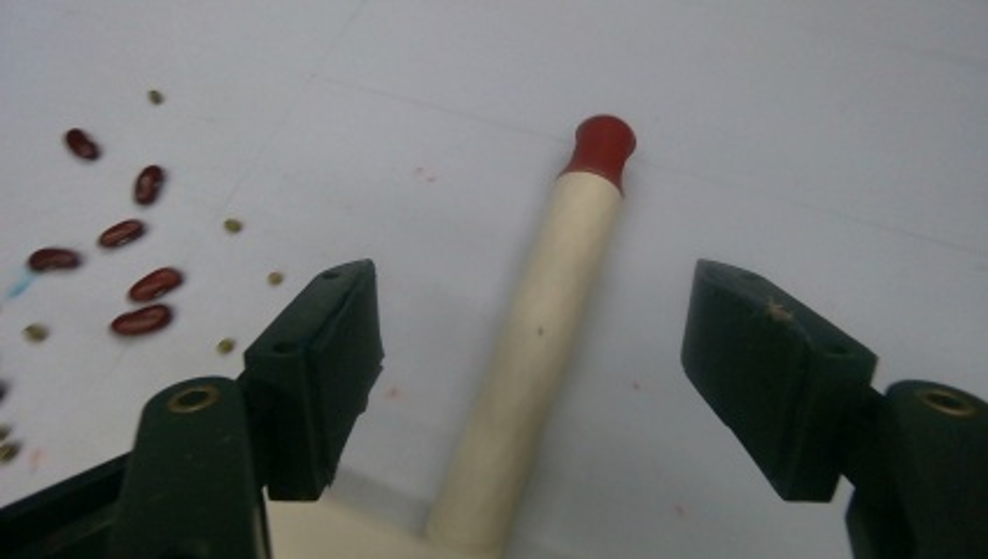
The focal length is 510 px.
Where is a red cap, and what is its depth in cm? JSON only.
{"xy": [604, 136], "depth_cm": 17.9}
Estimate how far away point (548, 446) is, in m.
0.14
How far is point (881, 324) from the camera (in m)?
0.16
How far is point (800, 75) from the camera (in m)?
0.21
